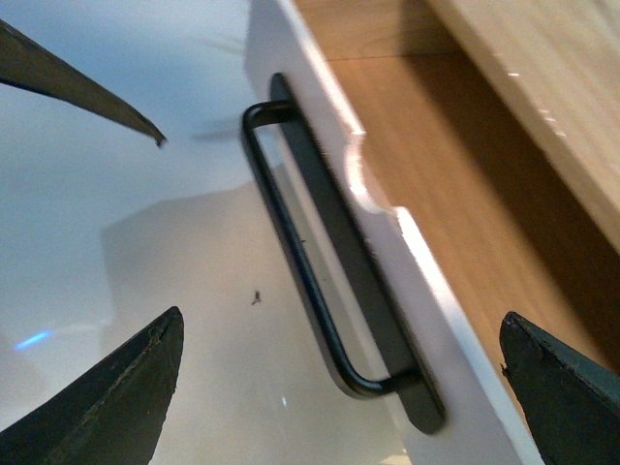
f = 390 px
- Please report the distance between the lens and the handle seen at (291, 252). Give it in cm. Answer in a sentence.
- The handle seen at (291, 252) is at a depth of 17.1 cm.
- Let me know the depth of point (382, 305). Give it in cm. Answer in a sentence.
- In camera coordinates, point (382, 305) has a depth of 15.9 cm.
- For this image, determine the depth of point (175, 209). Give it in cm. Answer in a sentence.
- Seen from the camera, point (175, 209) lies at a depth of 36.8 cm.
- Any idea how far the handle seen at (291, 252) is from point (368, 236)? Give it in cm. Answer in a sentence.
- A string stretched from the handle seen at (291, 252) to point (368, 236) would measure 3.5 cm.
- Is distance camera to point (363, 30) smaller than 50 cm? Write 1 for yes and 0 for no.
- 1
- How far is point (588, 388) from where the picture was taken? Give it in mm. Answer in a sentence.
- Measured from the camera, point (588, 388) is 72 mm away.
